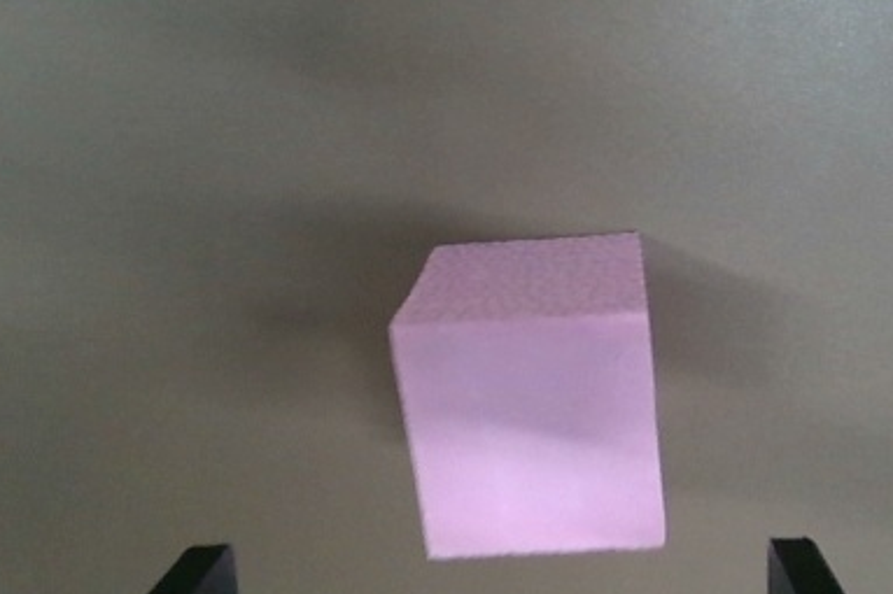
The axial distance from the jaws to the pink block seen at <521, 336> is 2 in.
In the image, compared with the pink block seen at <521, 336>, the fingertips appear lower.
